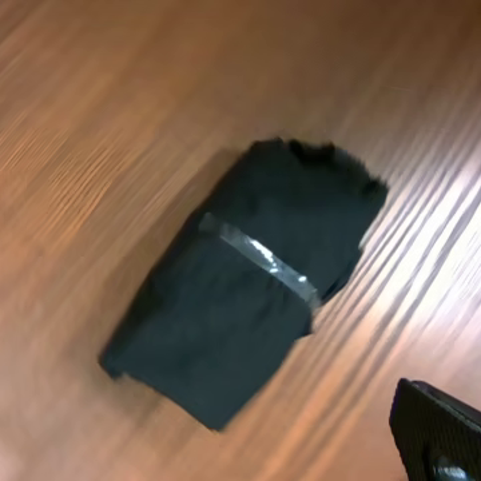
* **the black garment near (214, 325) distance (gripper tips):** 0.20 m
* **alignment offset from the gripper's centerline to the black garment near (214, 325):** right by 0.01 m / down by 0.10 m
